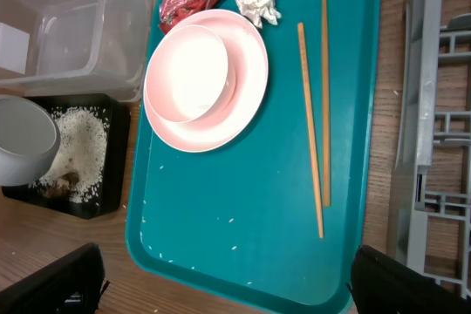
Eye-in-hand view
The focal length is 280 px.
Input: How far back from the lens is the white bowl seen at column 6, row 129?
A. 17.2 cm
B. 32.7 cm
Output: B
Input: How far does the white bowl seen at column 6, row 129 sit to either side of the jaws?
A. right by 25.7 cm
B. left by 25.7 cm
Output: B
Input: How much more must the gripper move forward for its fingers to be level with the pale pink plate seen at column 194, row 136?
A. 27.5 cm
B. 12.1 cm
C. 18.3 cm
D. 8.1 cm
Output: A
Input: Do you need to move left to be aligned with the pale pink plate?
A. Yes
B. No
Output: A
